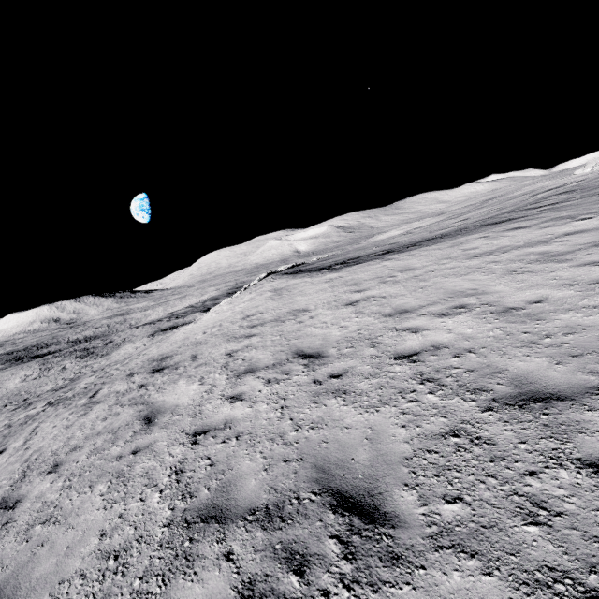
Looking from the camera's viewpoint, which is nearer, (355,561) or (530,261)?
(355,561)

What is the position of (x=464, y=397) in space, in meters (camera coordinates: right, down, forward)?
(2.21, 1.31, 4.00)

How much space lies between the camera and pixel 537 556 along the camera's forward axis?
2148 mm

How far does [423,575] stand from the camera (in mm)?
2264

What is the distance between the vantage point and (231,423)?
5.50 meters

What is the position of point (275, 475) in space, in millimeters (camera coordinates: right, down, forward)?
(-303, 2242, 3807)

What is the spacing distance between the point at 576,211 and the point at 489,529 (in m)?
12.5

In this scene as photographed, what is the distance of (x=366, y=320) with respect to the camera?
788 cm

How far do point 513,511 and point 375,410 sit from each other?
202cm

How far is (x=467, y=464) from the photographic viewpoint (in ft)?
10.0

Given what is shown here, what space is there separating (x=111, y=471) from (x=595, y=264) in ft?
34.5

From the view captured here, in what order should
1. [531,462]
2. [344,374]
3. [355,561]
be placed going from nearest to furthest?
[355,561] < [531,462] < [344,374]

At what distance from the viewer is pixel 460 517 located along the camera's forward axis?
8.48 ft

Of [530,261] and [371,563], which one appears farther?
[530,261]

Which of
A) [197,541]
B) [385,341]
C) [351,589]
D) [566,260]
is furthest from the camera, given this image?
[566,260]

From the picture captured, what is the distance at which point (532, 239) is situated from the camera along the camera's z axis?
30.4 feet

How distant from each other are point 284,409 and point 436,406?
2.52 meters

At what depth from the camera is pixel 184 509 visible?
3.78 m

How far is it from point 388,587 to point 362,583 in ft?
0.67

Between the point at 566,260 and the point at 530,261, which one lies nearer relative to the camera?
the point at 566,260

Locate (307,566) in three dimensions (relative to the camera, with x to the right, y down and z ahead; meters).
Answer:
(0.07, 2.32, 2.60)

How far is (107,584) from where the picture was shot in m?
3.12

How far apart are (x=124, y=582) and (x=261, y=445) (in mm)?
2015
